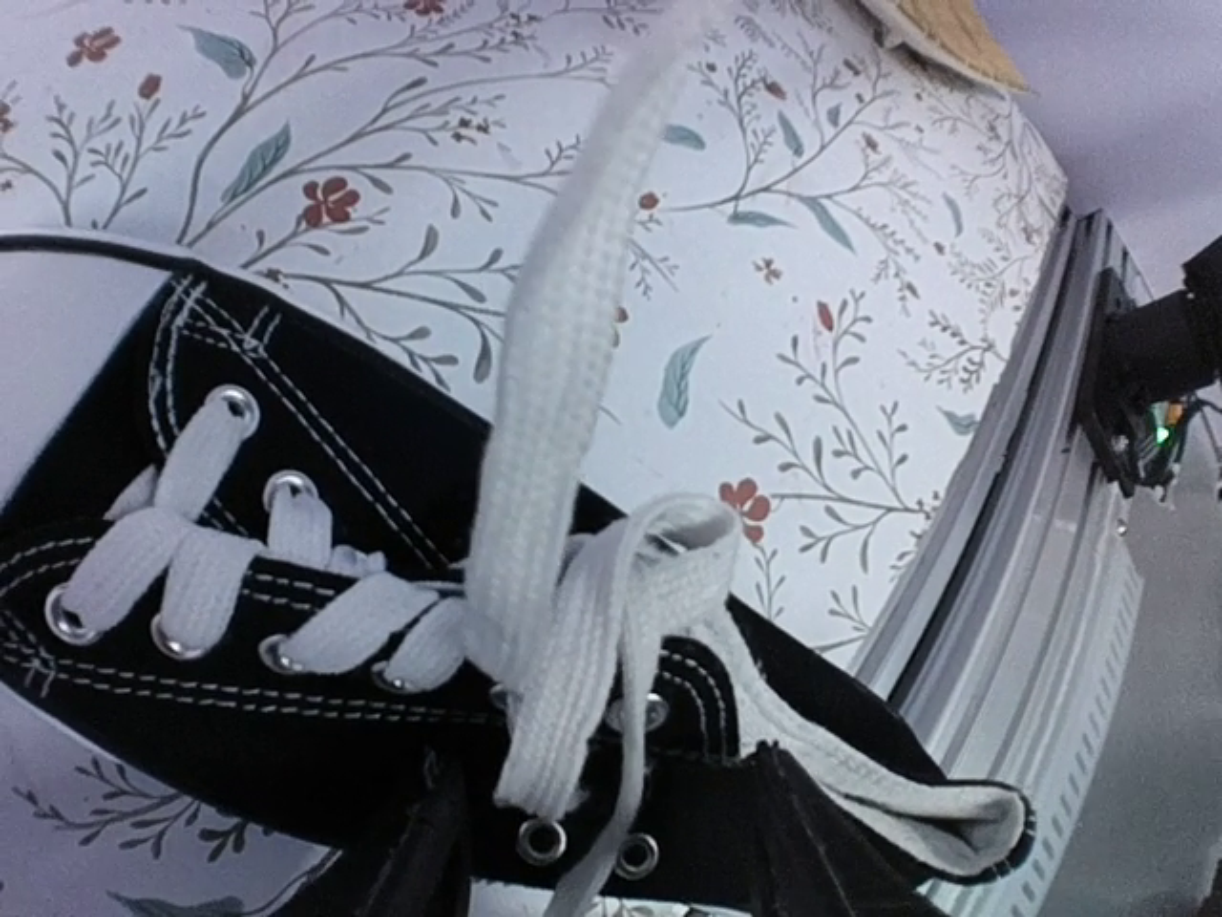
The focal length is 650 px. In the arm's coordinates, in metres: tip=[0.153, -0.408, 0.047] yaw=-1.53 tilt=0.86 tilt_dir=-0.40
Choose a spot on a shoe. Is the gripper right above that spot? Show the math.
Shoe: pixel (302, 583)
Spot straight below the gripper: (607, 779)
Gap right in the image ≈ -0.048 m
Gap up in the image ≈ 0.027 m
Image right, in the arm's axes = (cos(yaw), sin(yaw)) = (cos(-1.53), sin(-1.53)) = (0.041, -0.999)
Image up, in the arm's axes = (-sin(yaw), cos(yaw)) = (0.999, 0.041)
Move = gap right × image right + gap up × image up = -0.048 × (0.041, -0.999) + 0.027 × (0.999, 0.041) = (0.025, 0.049) m
Target = tip + move = (0.153, -0.408) + (0.025, 0.049) = (0.178, -0.359) m
Length of the move = √(0.025² + 0.049²) = 0.055 m
Lined up (within 0.02 m)? 0.055 ≥ 0.02, so no
